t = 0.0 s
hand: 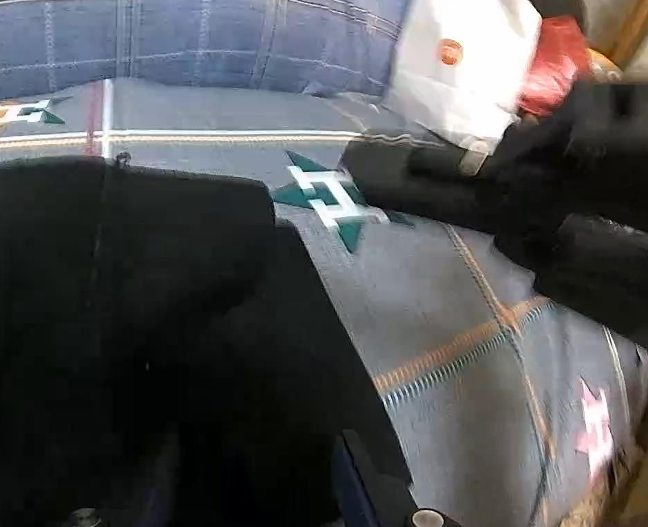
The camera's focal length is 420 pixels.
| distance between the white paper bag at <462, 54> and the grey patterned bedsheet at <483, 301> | 306 mm. |
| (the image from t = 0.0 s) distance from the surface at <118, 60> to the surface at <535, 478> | 482 mm. |
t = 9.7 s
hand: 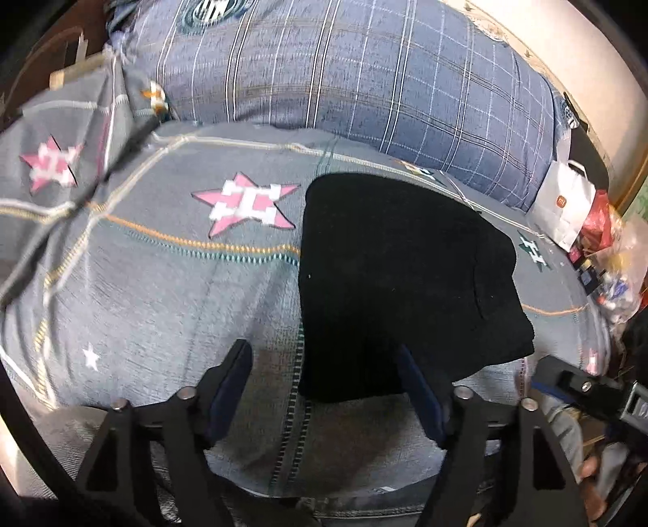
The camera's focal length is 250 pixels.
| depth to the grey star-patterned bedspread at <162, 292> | 146 mm. |
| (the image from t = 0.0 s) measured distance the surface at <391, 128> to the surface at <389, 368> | 333 mm. |
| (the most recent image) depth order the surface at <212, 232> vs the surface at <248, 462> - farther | The surface at <212, 232>. |
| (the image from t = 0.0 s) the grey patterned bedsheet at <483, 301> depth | 292 mm. |
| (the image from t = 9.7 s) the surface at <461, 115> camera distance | 392 mm. |
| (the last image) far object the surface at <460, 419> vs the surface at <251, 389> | The surface at <251, 389>. |
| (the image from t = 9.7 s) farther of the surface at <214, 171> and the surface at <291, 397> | The surface at <214, 171>. |
